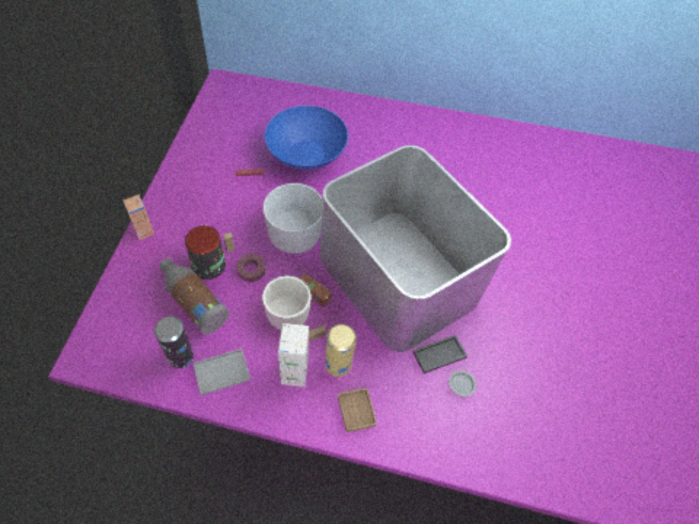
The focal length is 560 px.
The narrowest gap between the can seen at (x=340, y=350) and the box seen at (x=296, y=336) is 1.4 inches.
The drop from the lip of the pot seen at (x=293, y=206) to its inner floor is 3.4 inches.
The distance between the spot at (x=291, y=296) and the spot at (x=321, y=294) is 2.7 inches.
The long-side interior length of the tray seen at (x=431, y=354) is 3.4 inches.
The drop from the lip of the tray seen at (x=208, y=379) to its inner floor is 0.3 inches.
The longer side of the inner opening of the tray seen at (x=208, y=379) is 3.8 inches.
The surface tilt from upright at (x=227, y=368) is 90 deg.
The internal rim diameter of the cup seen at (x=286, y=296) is 3.5 inches.
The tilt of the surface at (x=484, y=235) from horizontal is 90 deg.
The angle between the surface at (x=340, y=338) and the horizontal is 1 deg.
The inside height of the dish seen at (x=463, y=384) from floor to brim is 0.3 inches.
